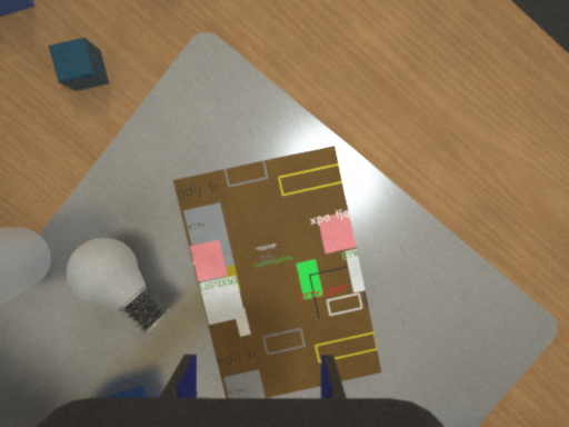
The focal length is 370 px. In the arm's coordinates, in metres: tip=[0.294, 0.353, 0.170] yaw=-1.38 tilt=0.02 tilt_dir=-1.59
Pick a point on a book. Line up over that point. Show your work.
Book: pixel (278, 272)
Where the gripper would land: (266, 295)
Offset right in the image ≈ 0.009 m
Offset up in the image ≈ 0.018 m
Image right, in the arm's axes = (cos(yaw), sin(yaw)) = (cos(-1.38), sin(-1.38)) = (0.190, -0.982)
Image up, in the arm's axes = (-sin(yaw), cos(yaw)) = (0.982, 0.190)
Move = offset right × image right + offset up × image up = 0.009 × (0.190, -0.982) + 0.018 × (0.982, 0.190) = (0.019, -0.005) m
Target = tip + move = (0.294, 0.353) + (0.019, -0.005) = (0.313, 0.348) m
Length of the move = √(0.019² + (-0.005)²) = 0.01965 m
Lined up before moving (within 0.02 m)? 0.01965 < 0.02, so yes
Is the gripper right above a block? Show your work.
Block: pixel (78, 65)
Where the gripper would land: (266, 295)
Offset right in the image ≈ -0.130 m
Offset up in the image ≈ 0.166 m
Image right, in the arm's axes = (cos(yaw), sin(yaw)) = (cos(-1.38), sin(-1.38)) = (0.190, -0.982)
Image up, in the arm's axes = (-sin(yaw), cos(yaw)) = (0.982, 0.190)
Move = offset right × image right + offset up × image up = -0.130 × (0.190, -0.982) + 0.166 × (0.982, 0.190) = (0.138, 0.159) m
Target = tip + move = (0.294, 0.353) + (0.138, 0.159) = (0.432, 0.512) m
Length of the move = √(0.138² + 0.159²) = 0.211 m
Lined up (within 0.02 m)? 0.211 ≥ 0.02, so no
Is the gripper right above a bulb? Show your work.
Bulb: pixel (112, 280)
Where the gripper would land: (266, 295)
Offset right in the image ≈ -0.103 m
Offset up in the image ≈ 0.018 m
Image right, in the arm's axes = (cos(yaw), sin(yaw)) = (cos(-1.38), sin(-1.38)) = (0.190, -0.982)
Image up, in the arm's axes = (-sin(yaw), cos(yaw)) = (0.982, 0.190)
Move = offset right × image right + offset up × image up = -0.103 × (0.190, -0.982) + 0.018 × (0.982, 0.190) = (-0.002, 0.105) m
Target = tip + move = (0.294, 0.353) + (-0.002, 0.105) = (0.292, 0.458) m
Length of the move = √((-0.002)² + 0.105²) = 0.105 m
Lined up (within 0.02 m)? 0.105 ≥ 0.02, so no
